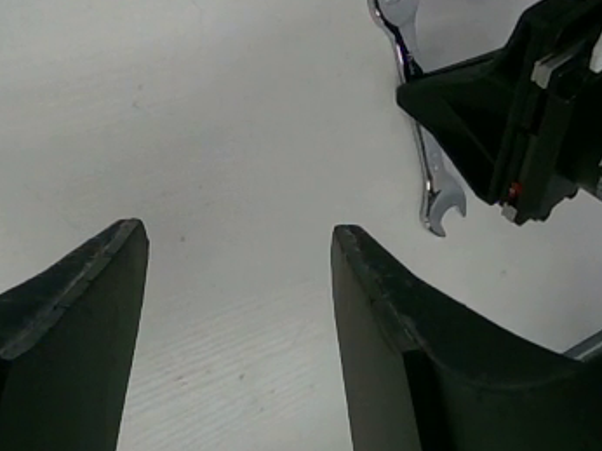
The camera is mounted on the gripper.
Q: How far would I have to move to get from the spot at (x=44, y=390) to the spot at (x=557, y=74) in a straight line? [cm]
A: 21.1 centimeters
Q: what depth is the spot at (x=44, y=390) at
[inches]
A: 3.3 inches
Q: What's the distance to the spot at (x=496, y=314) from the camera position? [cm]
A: 46.2 centimeters
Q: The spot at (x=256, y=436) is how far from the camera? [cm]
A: 38.0 centimeters
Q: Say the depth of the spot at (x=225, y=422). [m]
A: 0.364 meters
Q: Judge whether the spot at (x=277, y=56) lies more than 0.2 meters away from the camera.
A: Yes
